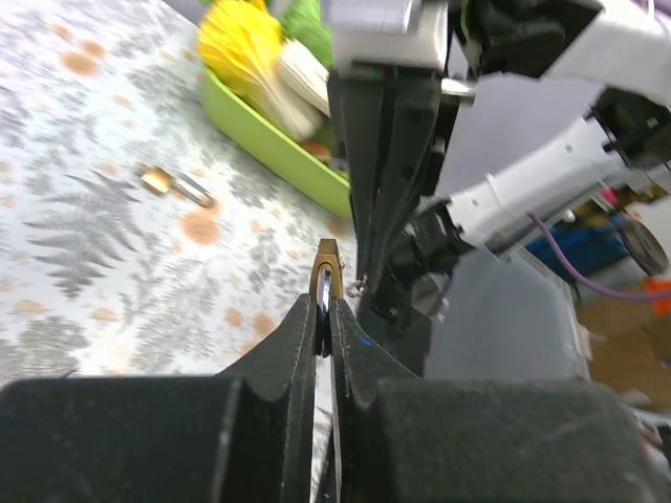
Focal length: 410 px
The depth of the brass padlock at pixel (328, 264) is 6 in.
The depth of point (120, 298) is 16 in.
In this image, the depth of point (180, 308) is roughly 17 in.
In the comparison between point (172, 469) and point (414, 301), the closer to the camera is point (172, 469).
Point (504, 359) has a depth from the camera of 28 in.
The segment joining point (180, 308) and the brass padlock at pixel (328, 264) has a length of 13 in.
